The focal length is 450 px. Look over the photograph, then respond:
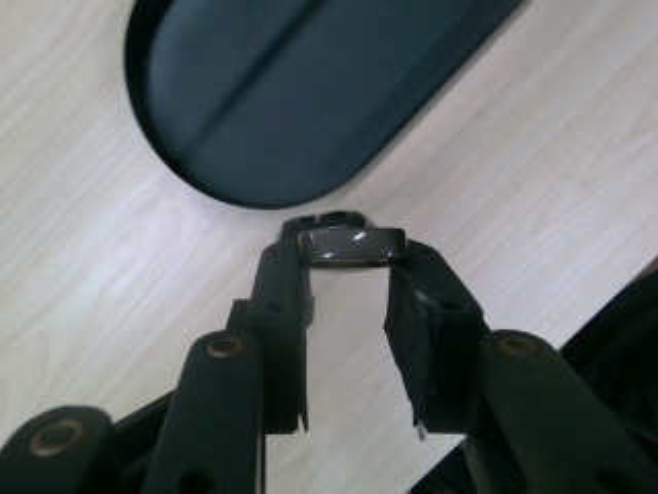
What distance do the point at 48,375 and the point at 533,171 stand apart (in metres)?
0.338

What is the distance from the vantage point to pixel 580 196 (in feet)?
0.963

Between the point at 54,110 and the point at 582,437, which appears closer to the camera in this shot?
the point at 582,437

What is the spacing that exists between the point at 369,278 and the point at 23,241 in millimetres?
217

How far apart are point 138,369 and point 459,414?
0.256m

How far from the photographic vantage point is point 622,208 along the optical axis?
29.7 centimetres

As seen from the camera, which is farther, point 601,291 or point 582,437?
point 601,291

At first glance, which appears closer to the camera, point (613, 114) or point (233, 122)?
point (233, 122)

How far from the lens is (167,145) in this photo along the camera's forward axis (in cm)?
26.4

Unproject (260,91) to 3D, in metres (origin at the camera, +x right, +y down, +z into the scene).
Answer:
(-0.042, -0.093, 0.265)

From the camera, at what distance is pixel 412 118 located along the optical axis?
27.5cm

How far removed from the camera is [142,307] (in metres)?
0.278

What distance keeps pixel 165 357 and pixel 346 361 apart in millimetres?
118

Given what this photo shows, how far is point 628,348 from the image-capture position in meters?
0.360

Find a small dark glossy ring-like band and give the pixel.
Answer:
(352,243)

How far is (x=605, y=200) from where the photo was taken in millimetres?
295

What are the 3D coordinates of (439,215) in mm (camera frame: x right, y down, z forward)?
(69, -20, 287)

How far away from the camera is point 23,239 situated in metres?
0.265
